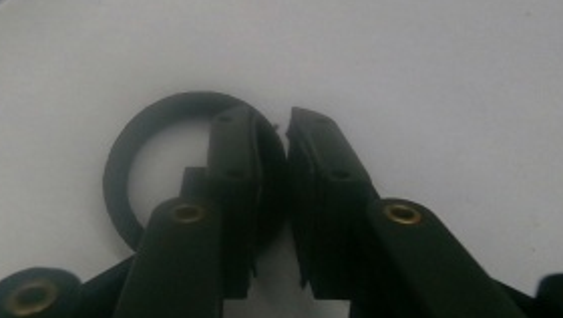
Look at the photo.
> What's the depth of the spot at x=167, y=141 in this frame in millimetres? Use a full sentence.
Along the camera's viewing axis, the spot at x=167, y=141 is 114 mm out.
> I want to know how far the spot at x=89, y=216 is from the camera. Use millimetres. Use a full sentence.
In camera coordinates, the spot at x=89, y=216 has a depth of 102 mm.
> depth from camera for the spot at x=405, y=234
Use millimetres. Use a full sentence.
The distance between the lens and the spot at x=405, y=234 is 67 mm.
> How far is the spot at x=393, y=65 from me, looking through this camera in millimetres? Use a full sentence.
Along the camera's viewing axis, the spot at x=393, y=65 is 138 mm out.
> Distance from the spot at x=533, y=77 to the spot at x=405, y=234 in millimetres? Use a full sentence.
distance from the spot at x=405, y=234 to the spot at x=533, y=77 is roughly 105 mm
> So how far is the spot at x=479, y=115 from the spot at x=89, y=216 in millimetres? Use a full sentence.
In the real scene, the spot at x=479, y=115 and the spot at x=89, y=216 are separated by 112 mm, point to point.
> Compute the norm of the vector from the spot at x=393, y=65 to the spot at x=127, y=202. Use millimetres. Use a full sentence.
Going straight from the spot at x=393, y=65 to the spot at x=127, y=202 covers 89 mm.
